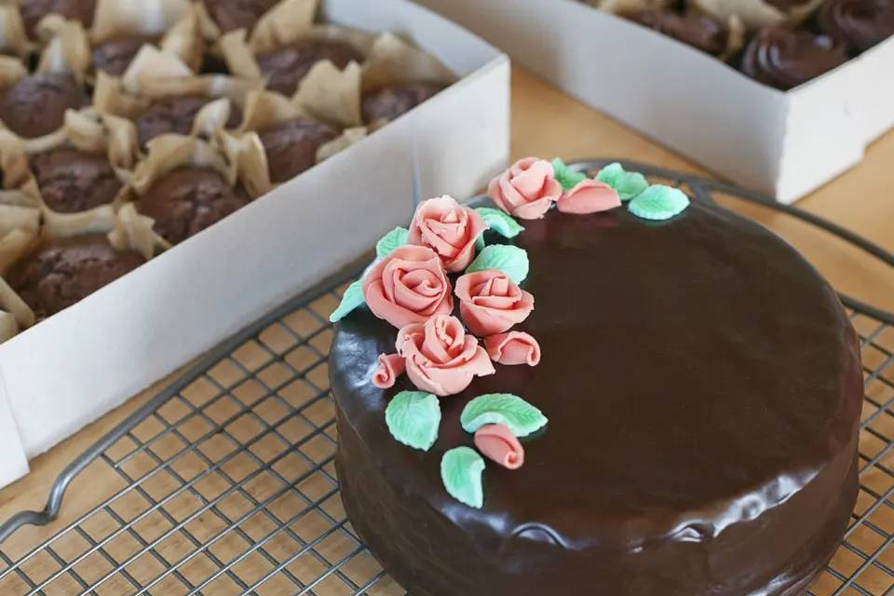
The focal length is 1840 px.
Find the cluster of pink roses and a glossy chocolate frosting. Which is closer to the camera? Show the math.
Cluster of pink roses: pixel (432, 304), depth ≈ 76.8 cm
Glossy chocolate frosting: pixel (790, 57), depth ≈ 97.0 cm
Comparison: 76.8 < 97.0
Answer: cluster of pink roses
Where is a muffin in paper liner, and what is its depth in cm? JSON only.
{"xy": [169, 84], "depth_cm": 100.3}
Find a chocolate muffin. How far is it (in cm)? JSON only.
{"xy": [69, 271], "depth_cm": 87.9}
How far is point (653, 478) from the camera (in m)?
0.716
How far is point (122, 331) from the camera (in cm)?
84.5
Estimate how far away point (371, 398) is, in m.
0.757
